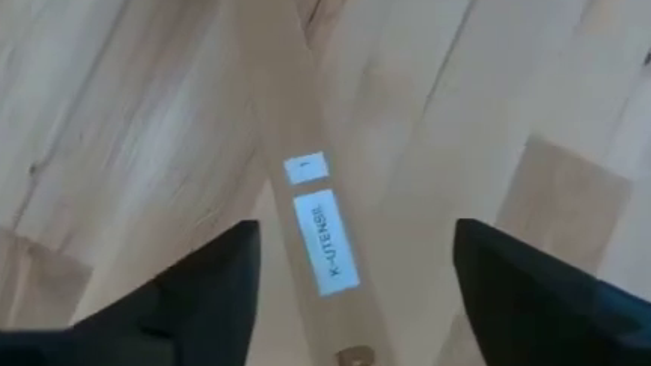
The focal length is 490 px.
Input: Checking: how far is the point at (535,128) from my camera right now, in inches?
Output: around 7.6 inches
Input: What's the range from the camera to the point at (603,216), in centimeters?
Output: around 19.5 centimeters
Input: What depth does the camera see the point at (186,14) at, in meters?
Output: around 0.181 meters
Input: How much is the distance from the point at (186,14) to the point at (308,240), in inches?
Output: around 3.8 inches
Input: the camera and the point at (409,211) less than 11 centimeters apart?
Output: no
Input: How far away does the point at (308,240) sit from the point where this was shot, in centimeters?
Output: around 18.5 centimeters
